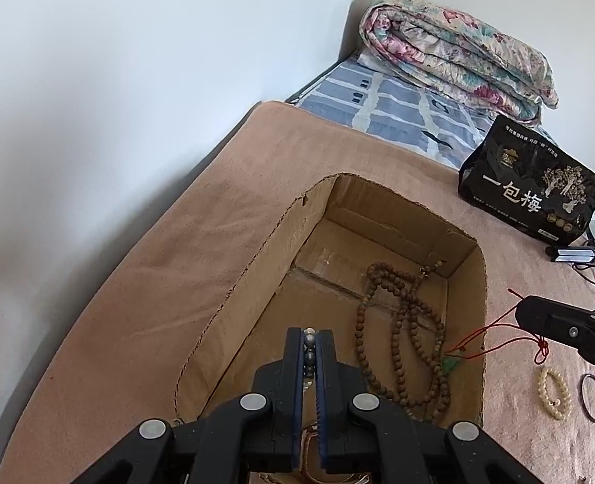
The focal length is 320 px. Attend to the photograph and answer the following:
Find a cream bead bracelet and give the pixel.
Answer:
(555, 392)

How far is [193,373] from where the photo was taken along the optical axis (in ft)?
0.531

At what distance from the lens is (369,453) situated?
2.47 inches

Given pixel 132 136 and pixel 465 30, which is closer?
pixel 132 136

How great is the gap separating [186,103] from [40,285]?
23.5 cm

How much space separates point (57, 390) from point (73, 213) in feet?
0.453

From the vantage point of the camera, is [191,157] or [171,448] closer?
[171,448]

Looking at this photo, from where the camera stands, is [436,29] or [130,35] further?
[436,29]

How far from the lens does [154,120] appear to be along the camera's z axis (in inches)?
10.79

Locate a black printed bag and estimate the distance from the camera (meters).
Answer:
(531, 193), 0.392 meters

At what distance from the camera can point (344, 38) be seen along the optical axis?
91.9 cm

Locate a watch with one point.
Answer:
[332, 476]

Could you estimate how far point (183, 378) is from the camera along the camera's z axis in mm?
150

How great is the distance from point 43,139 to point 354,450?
0.238 meters

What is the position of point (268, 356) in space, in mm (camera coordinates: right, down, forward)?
(-22, 84, 227)

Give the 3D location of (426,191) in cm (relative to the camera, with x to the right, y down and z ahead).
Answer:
(18.8, -7.5, 44.5)

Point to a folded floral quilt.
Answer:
(458, 63)

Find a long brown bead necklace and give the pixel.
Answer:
[403,335]

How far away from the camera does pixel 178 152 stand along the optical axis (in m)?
0.337

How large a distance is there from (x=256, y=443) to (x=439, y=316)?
259 mm

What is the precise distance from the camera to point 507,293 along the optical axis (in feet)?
1.081

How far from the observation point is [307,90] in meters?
0.701

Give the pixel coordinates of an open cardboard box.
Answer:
[228,307]
